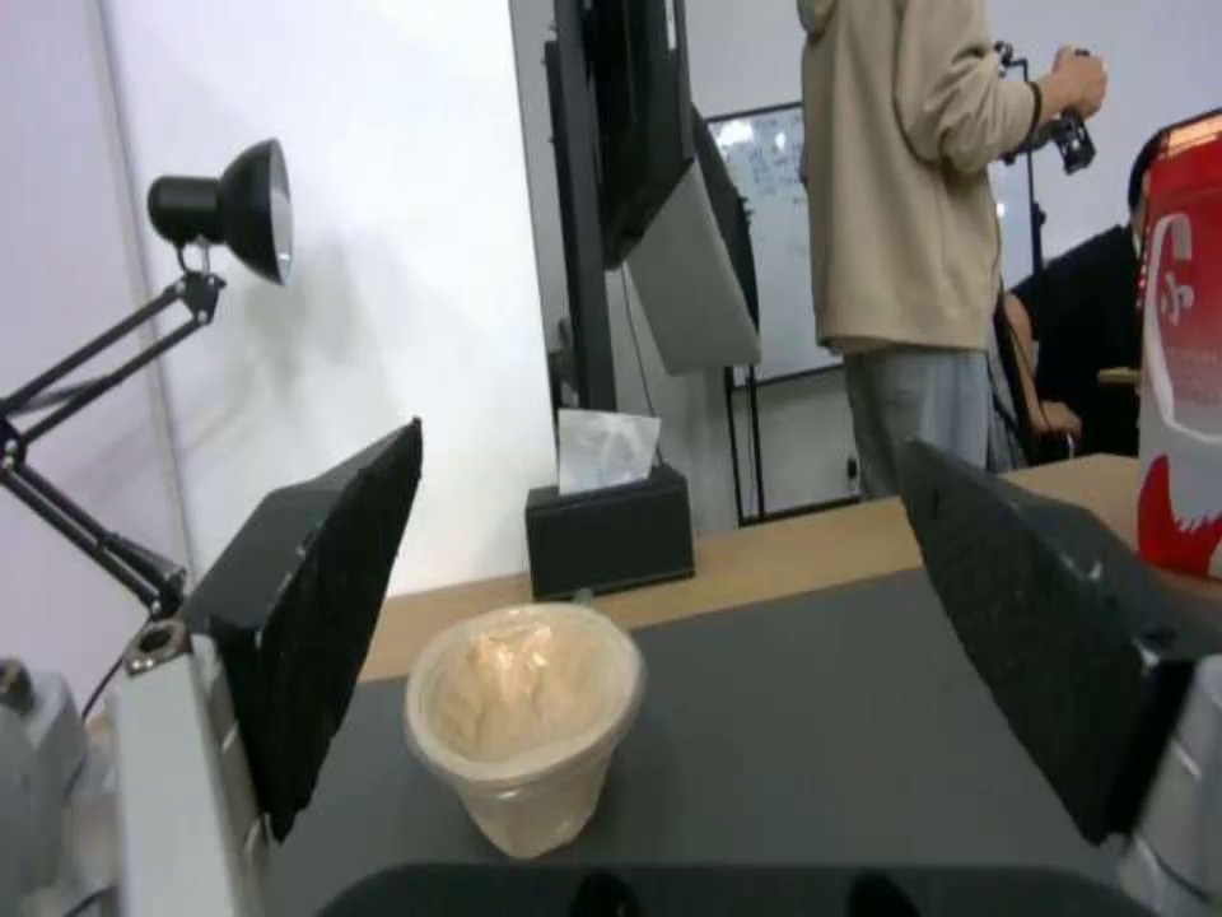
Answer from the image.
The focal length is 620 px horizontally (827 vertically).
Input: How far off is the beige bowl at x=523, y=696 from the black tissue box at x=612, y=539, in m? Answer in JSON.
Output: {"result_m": 0.288}
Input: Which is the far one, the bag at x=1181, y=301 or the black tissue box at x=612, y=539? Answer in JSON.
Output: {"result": "black tissue box"}
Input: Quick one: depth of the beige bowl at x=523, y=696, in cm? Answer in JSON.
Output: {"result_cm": 47.5}
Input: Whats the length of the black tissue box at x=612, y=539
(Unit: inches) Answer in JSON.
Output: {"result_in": 7.7}
